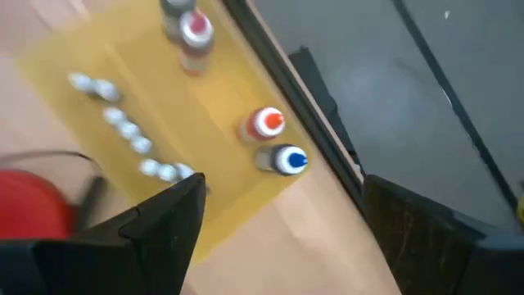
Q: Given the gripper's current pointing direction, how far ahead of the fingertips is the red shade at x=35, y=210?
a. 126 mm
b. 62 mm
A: a. 126 mm
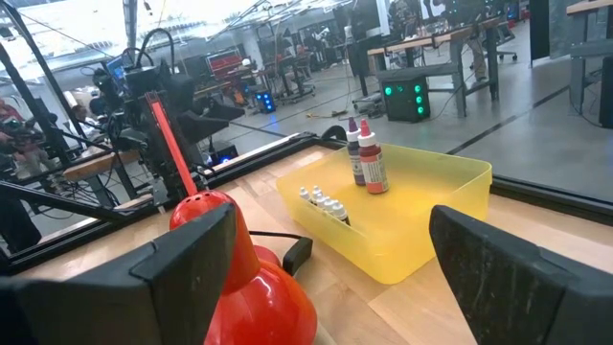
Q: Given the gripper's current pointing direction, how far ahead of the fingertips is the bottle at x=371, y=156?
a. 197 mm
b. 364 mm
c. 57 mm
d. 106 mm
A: b. 364 mm
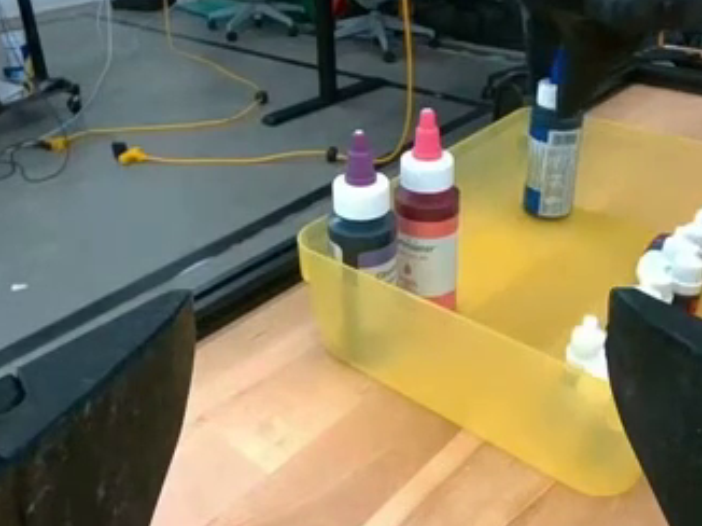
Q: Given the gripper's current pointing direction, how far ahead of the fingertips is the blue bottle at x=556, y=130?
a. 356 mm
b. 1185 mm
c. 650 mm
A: a. 356 mm
